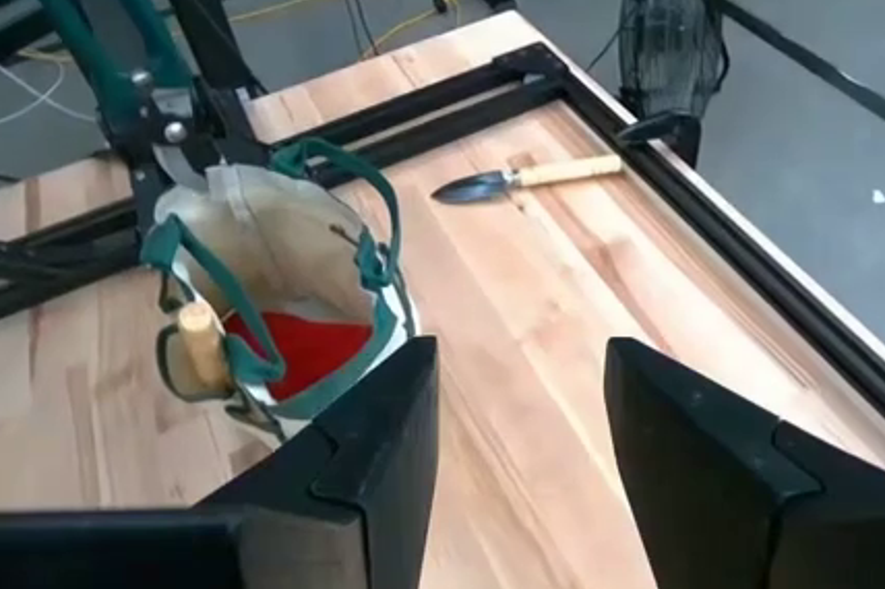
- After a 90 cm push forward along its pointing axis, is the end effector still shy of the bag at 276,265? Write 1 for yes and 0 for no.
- 0
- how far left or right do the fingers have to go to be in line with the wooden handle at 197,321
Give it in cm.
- My estimate is 15.2 cm left.
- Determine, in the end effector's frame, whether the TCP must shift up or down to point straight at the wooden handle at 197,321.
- Shift down.
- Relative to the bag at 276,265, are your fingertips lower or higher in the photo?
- In the photo, the fingertips appear lower than the bag at 276,265.
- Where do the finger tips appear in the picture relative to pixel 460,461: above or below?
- The finger tips appear above pixel 460,461 in the picture.
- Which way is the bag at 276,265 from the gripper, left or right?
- Pretty sure it's left.
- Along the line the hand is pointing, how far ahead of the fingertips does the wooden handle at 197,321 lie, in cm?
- 21.3 cm along the approach axis.
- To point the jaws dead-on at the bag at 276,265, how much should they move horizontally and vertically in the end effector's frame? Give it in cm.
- The gripper should go 15.6 cm left and 13.3 cm down.
